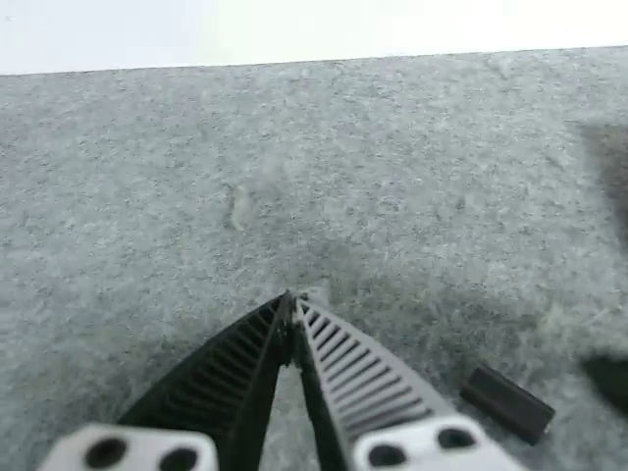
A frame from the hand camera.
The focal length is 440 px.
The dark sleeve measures 1.7 centimetres across.
